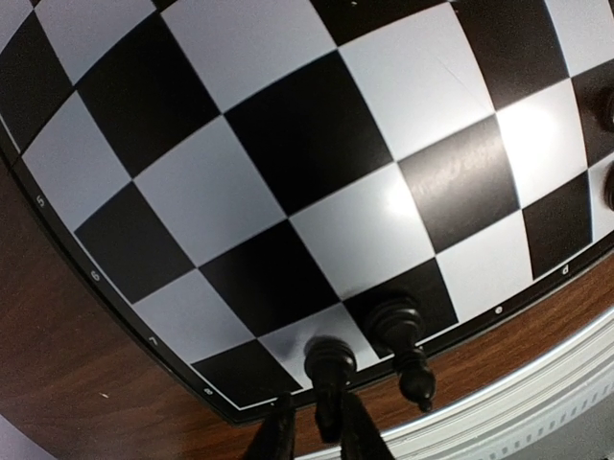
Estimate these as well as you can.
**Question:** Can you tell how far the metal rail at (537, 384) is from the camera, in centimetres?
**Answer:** 15.4 cm

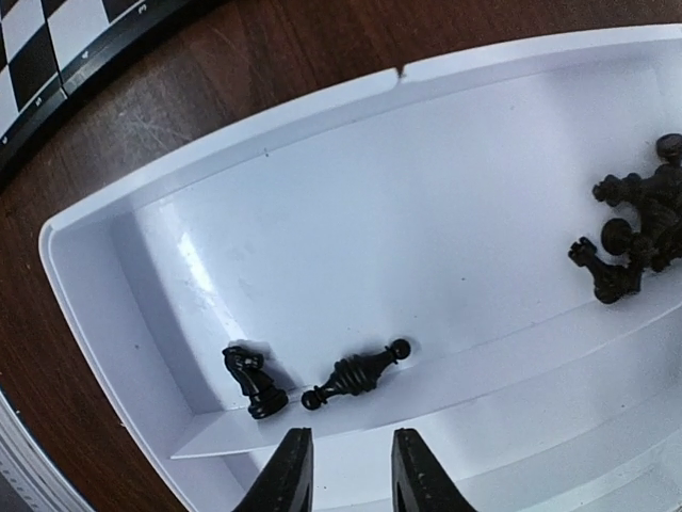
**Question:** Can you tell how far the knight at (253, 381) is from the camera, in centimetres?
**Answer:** 13.7 cm

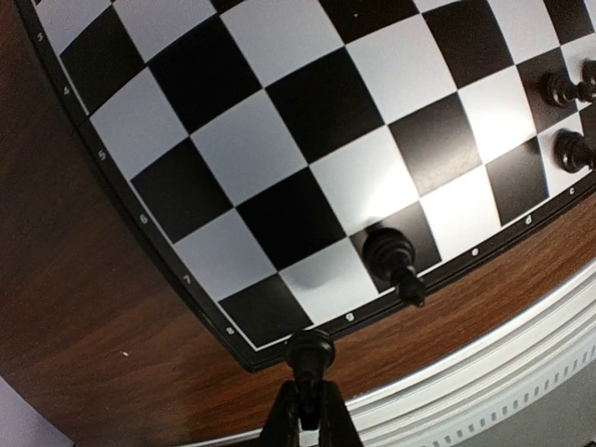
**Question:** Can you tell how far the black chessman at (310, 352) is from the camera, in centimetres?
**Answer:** 9.6 cm

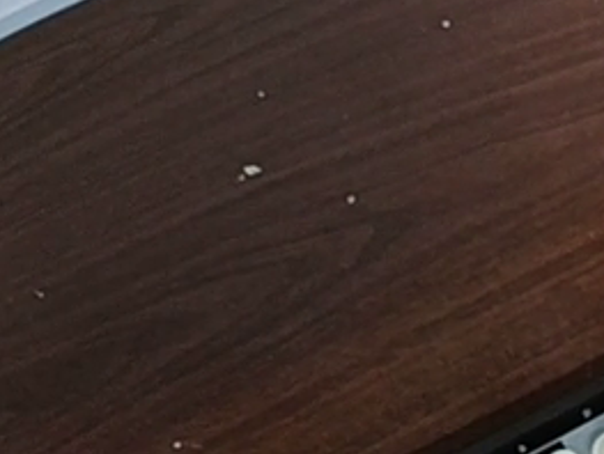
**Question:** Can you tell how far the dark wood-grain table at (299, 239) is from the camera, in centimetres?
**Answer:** 37.5 cm

